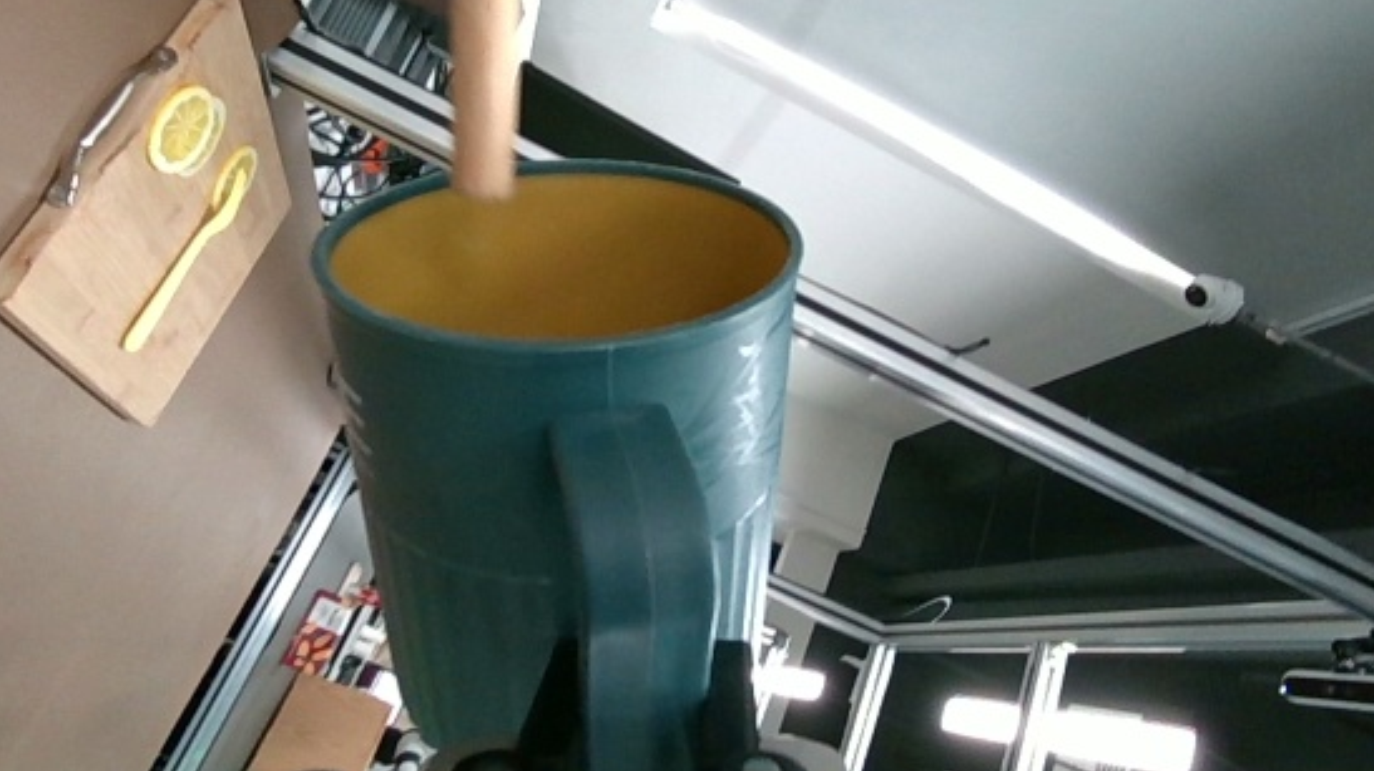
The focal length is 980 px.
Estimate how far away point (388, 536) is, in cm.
15.5
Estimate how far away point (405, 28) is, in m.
0.845
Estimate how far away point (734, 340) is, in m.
0.141
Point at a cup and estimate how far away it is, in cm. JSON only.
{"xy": [561, 355], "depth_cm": 13.1}
